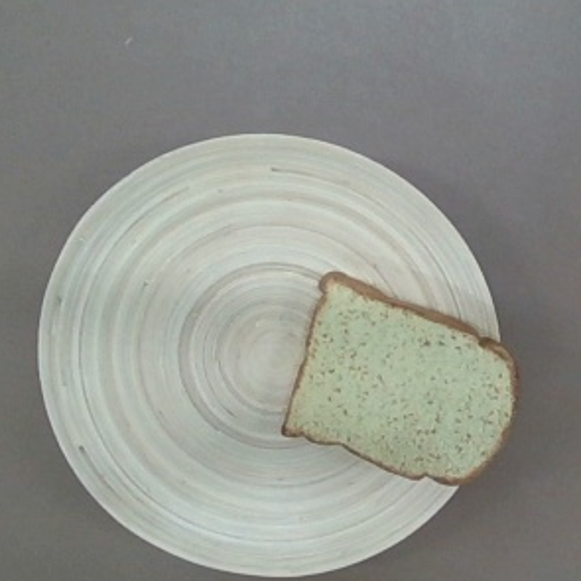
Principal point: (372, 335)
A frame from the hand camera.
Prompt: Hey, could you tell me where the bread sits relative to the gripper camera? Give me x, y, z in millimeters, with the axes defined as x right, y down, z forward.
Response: [19, 33, 492]

